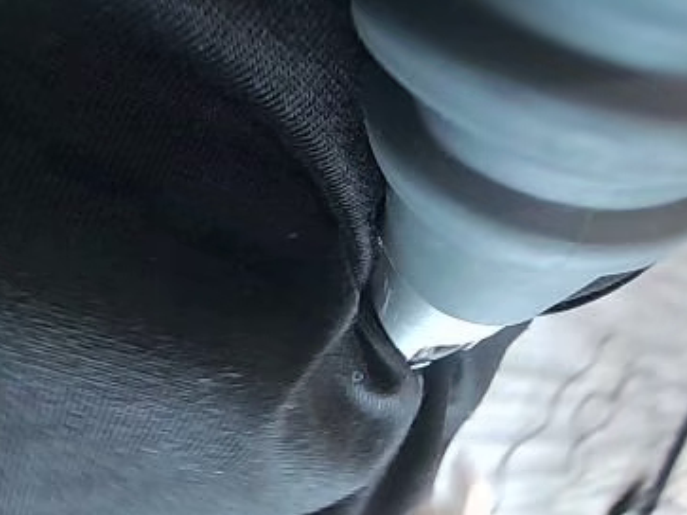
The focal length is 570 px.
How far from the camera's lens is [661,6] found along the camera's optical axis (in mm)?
72

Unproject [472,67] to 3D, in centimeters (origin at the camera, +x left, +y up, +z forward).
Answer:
(-1.7, 2.6, 8.2)

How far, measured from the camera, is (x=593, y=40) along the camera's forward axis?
7.8 cm

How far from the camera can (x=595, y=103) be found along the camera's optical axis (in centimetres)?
8.0

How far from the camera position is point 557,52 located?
0.263 ft

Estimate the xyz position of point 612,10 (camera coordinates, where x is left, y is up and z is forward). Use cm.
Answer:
(-3.3, 3.0, 7.4)

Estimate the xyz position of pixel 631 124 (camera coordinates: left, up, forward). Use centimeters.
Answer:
(-3.8, 1.8, 8.0)

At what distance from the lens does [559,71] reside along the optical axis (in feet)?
0.261

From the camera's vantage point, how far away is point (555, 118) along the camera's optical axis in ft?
0.265

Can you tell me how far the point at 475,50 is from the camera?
0.081 m

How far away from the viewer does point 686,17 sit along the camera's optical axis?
7.2 cm

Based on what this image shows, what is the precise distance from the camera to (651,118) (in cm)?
8.0
